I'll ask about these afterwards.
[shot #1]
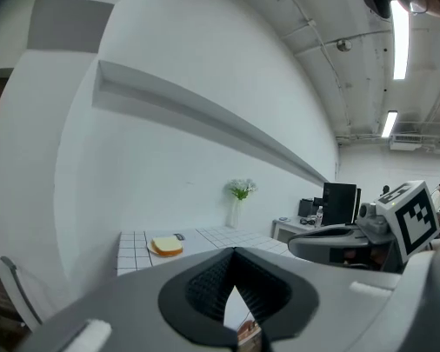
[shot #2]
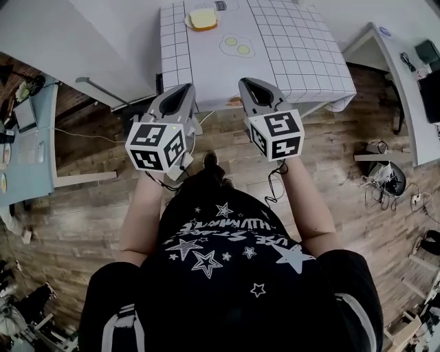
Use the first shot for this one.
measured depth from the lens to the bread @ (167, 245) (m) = 0.50
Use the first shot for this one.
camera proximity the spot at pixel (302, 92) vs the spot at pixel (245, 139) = spot at pixel (245, 139)
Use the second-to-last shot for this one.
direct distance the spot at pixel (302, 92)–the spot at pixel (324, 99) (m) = 1.29
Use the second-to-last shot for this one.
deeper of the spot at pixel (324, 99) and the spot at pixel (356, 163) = spot at pixel (356, 163)
